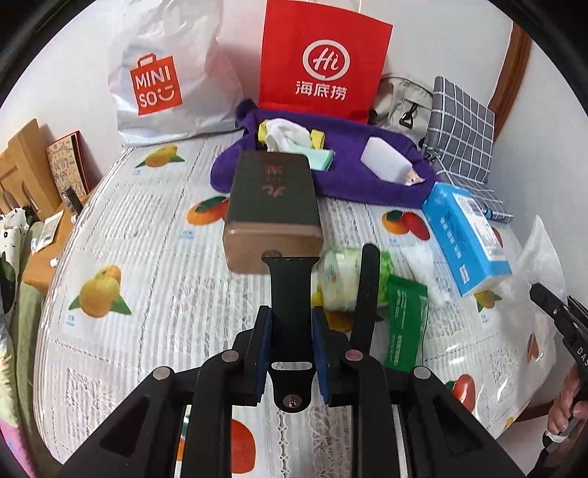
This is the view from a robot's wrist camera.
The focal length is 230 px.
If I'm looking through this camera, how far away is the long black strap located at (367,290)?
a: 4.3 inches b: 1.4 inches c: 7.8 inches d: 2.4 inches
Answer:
c
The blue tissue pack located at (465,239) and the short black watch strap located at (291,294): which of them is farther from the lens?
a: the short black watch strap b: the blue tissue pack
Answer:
b
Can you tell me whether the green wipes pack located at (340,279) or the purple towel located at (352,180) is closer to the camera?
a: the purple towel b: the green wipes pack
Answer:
b
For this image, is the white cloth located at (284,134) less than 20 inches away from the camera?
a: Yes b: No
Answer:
a
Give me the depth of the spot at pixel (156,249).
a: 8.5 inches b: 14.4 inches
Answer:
a
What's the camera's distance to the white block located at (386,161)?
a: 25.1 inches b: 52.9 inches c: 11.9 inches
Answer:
c
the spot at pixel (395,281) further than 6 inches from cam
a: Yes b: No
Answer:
a
